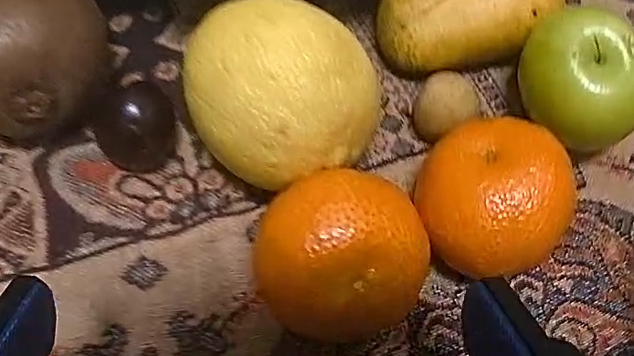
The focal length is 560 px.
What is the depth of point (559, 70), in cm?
15.5
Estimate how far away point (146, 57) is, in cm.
20.7
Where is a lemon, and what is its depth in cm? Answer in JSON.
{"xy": [282, 91], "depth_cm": 14.3}
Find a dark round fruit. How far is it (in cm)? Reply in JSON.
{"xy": [135, 129], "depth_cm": 16.9}
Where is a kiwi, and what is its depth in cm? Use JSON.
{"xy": [28, 38], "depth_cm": 15.9}
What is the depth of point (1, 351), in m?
0.084
